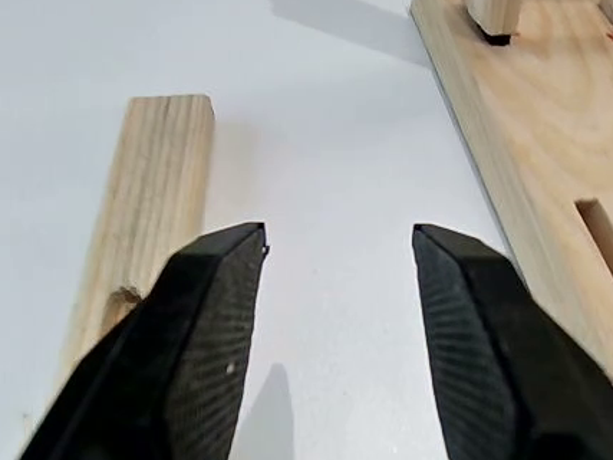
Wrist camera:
(1) Tell me if pixel [351, 407] is farther away than pixel [539, 180].
Solution: no
(2) What's the depth of pixel [326, 130] in this frame in m?
Solution: about 0.220m
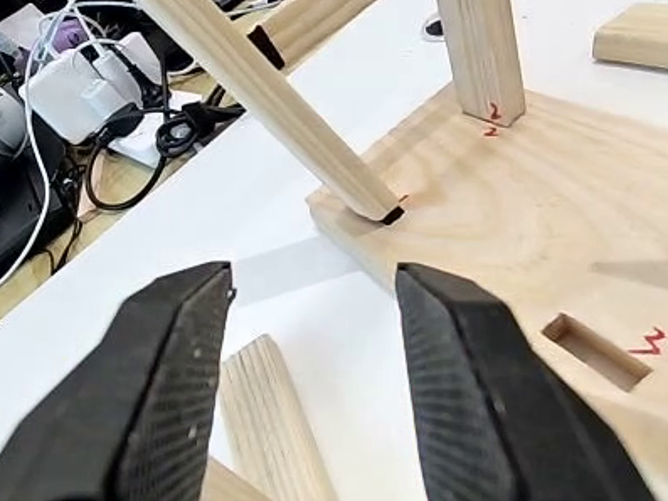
(3) Tell me if pixel [546, 311] is farther away than pixel [638, 44].
Solution: no
(4) What's the depth of pixel [164, 10] in this frame in m?
Solution: about 0.201m
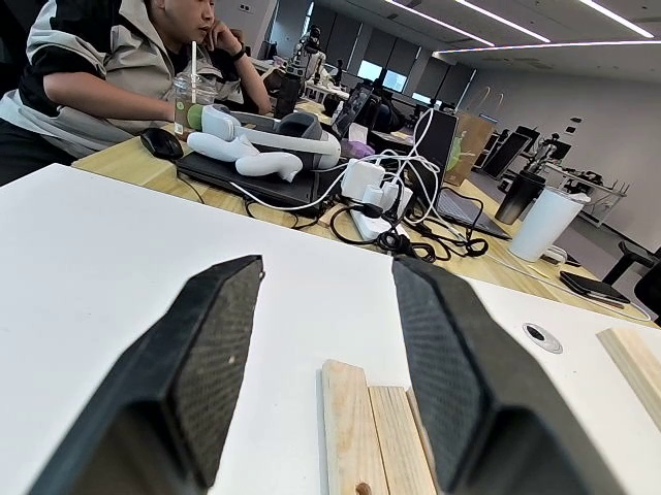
(5) Tell me if pixel [334, 154] is farther away than pixel [150, 143].
Solution: yes
(6) What's the depth of pixel [53, 155] in this frame in m?
Solution: about 0.784m
